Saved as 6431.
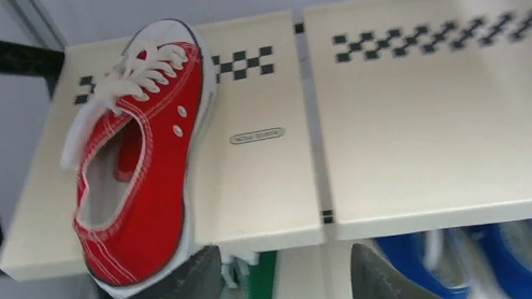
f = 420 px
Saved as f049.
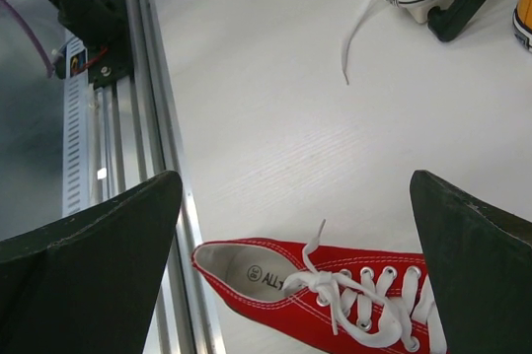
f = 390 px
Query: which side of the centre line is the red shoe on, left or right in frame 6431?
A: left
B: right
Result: A
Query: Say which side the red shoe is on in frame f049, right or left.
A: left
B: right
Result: B
